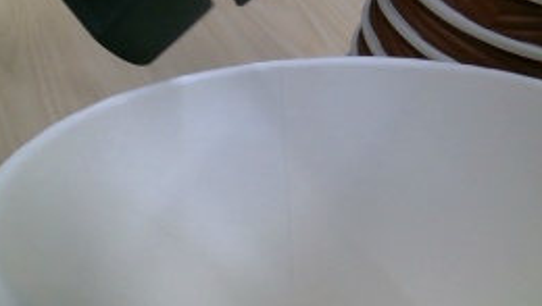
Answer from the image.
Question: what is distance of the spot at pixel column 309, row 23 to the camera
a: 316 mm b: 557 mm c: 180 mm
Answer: a

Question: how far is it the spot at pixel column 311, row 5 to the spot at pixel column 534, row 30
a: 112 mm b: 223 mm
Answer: b

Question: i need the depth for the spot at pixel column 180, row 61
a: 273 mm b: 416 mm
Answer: a

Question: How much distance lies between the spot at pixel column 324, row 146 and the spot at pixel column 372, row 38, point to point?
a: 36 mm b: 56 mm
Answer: b

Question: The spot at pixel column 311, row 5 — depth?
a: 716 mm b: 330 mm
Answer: b

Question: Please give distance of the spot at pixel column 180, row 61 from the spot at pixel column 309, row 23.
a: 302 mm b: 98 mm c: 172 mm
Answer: b

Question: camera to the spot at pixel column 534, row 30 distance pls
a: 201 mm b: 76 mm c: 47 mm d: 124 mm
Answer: d

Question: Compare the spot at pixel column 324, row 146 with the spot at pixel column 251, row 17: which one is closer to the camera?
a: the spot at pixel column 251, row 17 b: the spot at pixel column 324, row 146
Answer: b

